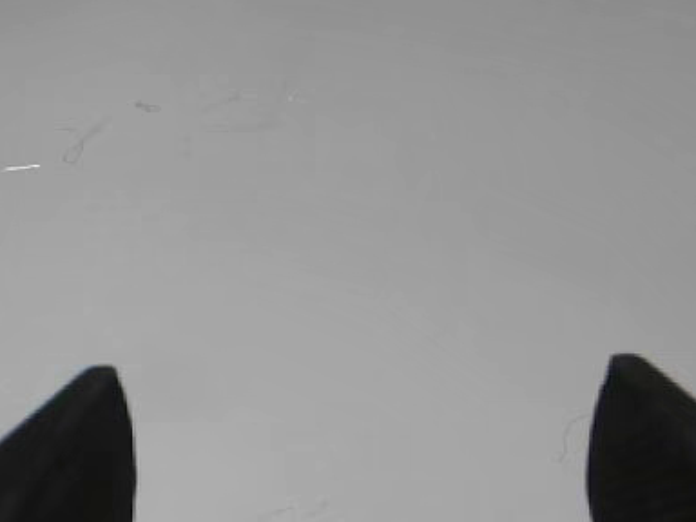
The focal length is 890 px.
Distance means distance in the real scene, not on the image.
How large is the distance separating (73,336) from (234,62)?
17.5 cm

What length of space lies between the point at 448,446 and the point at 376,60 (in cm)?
22.1

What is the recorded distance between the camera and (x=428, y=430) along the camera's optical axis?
341mm

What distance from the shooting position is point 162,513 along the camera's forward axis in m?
0.320

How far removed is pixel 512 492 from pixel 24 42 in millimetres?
336

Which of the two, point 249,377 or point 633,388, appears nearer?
point 633,388

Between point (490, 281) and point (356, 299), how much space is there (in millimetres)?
59

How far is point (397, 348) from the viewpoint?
0.362 metres

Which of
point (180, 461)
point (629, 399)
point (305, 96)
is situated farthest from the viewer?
point (305, 96)

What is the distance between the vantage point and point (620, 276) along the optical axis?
1.264ft

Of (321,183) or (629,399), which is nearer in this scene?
(629,399)

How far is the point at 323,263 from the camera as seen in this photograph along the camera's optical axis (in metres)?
0.387

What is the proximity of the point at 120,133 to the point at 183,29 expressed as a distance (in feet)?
0.266

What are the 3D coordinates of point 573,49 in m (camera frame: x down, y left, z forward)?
(-0.114, -0.122, 0.475)

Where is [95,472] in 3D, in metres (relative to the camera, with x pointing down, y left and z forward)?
(0.024, 0.029, 0.105)

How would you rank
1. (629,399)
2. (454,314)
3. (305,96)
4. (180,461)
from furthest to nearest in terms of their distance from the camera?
(305,96) → (454,314) → (180,461) → (629,399)

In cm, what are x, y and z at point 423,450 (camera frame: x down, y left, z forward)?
(7.1, -2.8, 33.6)

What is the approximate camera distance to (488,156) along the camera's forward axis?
427mm

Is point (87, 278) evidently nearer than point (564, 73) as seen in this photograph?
Yes

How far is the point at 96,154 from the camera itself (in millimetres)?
424

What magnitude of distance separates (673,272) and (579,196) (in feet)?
0.183

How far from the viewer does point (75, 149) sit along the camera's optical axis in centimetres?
42.5

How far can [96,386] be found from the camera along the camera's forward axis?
11.0 cm
